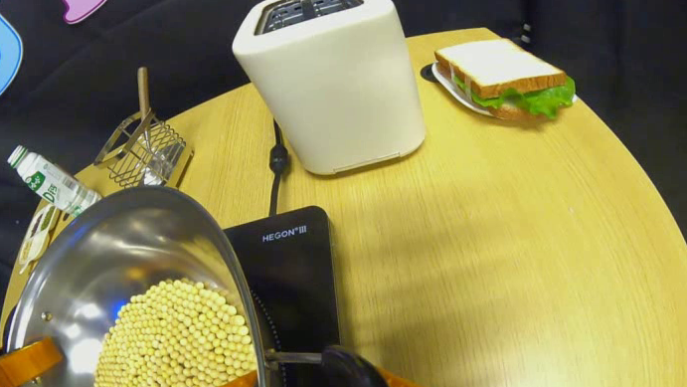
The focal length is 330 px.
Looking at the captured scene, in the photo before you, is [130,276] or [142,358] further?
[130,276]

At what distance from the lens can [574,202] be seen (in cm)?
22.5

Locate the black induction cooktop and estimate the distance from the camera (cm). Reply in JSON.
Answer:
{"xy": [293, 257], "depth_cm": 21.8}

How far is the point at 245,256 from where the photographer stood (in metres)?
0.231

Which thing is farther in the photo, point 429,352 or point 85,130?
point 85,130

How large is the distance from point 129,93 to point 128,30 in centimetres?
17.9

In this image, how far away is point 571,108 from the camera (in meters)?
0.291

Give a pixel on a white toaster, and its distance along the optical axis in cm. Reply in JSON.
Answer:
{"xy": [328, 78], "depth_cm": 22.7}

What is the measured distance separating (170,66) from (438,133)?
596 mm

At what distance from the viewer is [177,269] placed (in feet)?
0.671

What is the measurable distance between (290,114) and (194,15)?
502 millimetres

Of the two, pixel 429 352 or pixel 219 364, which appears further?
pixel 429 352

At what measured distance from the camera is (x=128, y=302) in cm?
21.0

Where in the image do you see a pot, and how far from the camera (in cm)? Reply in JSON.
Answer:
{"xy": [75, 281], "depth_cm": 19.6}

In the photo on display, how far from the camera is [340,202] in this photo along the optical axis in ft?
0.971

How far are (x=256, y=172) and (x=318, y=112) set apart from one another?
143 millimetres

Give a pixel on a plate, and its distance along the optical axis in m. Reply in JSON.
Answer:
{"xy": [448, 88], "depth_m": 0.353}

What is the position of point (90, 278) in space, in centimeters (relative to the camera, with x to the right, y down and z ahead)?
(-21.4, 7.4, 20.2)

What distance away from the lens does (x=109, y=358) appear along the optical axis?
0.179m

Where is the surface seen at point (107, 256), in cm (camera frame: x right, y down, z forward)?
(-18.9, 5.1, 20.4)

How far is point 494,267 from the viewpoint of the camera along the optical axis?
214 mm
